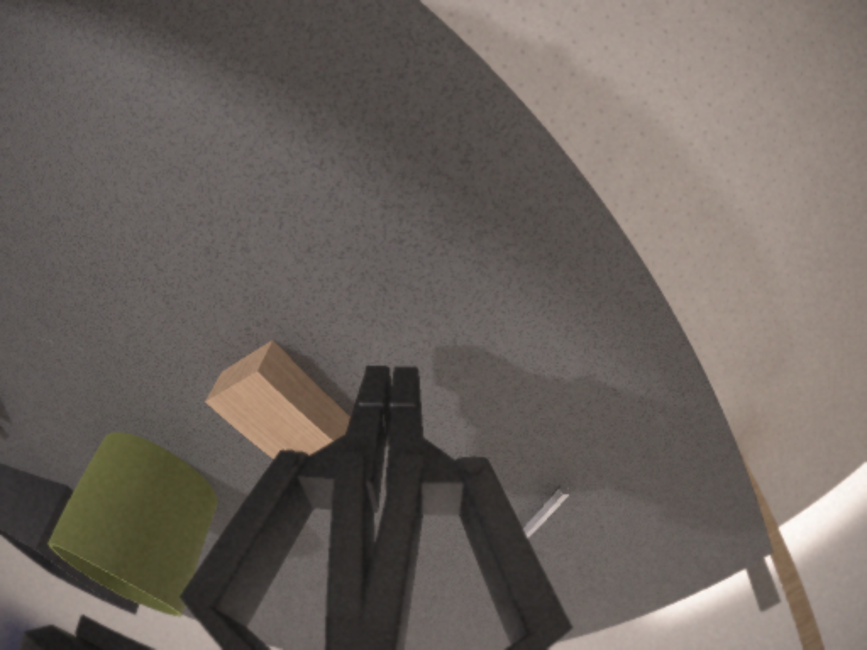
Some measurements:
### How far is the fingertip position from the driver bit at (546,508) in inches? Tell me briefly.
5.6 inches.

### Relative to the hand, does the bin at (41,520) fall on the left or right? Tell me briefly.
left

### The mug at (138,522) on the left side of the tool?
Yep.

